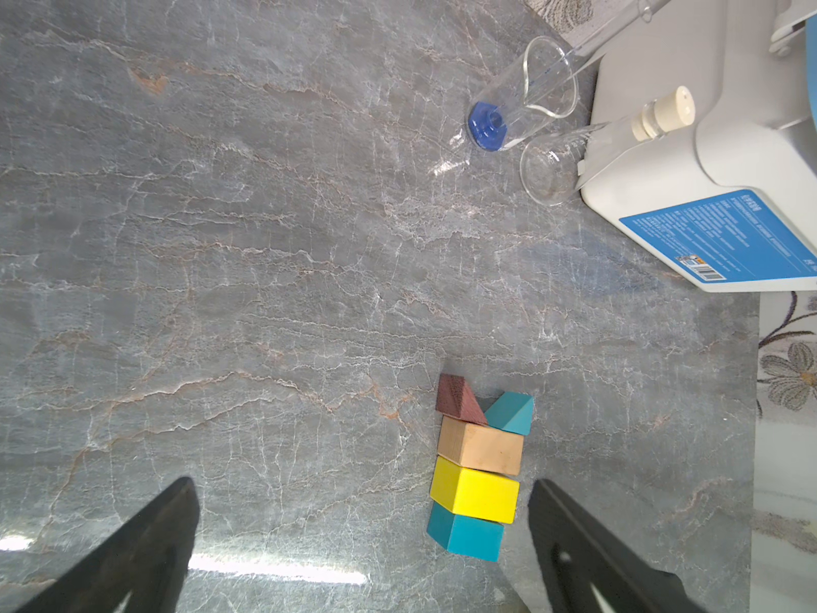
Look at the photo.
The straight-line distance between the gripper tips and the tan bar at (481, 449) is 18.7 centimeters.
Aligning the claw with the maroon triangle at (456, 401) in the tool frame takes 7.2 centimeters right and 8.6 centimeters down.
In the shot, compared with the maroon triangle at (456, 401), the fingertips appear lower.
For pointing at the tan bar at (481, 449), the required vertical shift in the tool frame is down.
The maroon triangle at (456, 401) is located 17.4 centimeters from the end effector's fingertips.
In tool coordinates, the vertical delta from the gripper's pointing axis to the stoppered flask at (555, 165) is 4.8 centimeters up.
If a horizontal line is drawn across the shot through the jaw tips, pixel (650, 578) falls below it.
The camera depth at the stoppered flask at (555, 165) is 35.1 centimeters.
